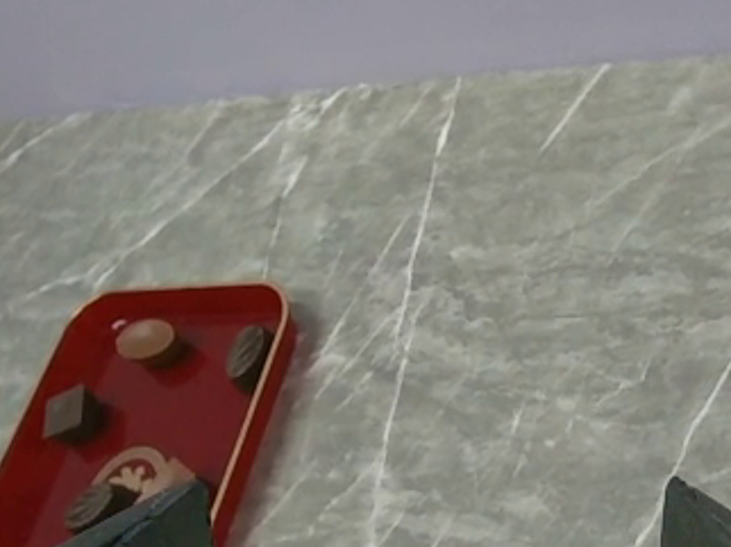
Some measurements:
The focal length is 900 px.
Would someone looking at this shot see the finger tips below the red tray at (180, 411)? yes
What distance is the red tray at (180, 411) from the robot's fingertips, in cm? about 36.4 centimetres
